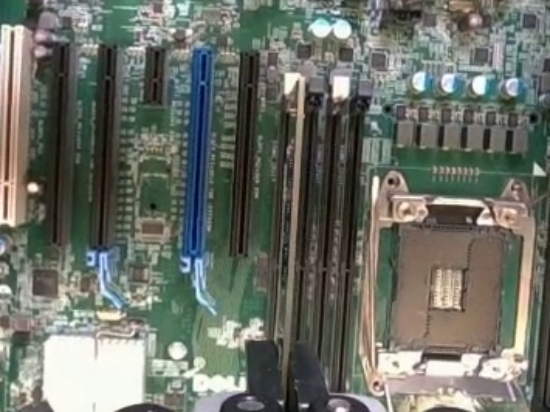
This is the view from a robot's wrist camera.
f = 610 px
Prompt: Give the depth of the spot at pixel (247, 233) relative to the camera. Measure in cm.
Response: Roughly 27.0cm from the viewpoint.

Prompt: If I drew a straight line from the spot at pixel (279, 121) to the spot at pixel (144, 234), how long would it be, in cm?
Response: Around 7.9cm, point to point.

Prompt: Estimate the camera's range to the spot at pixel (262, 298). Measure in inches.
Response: The spot at pixel (262, 298) sits about 11.0in away.

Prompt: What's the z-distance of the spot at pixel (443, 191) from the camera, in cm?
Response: Approximately 28.2cm.

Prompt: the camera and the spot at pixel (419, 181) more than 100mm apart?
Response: yep

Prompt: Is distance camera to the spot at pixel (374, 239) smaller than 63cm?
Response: yep

